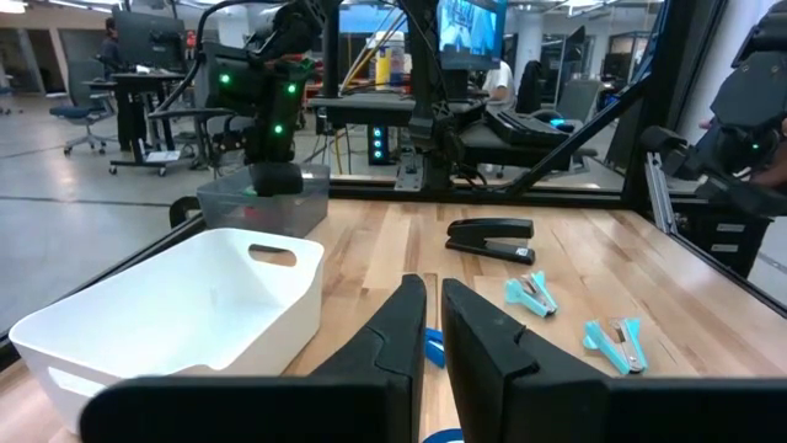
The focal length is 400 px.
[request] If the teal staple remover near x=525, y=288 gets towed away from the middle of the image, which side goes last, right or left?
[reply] left
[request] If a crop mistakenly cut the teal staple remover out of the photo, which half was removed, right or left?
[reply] right
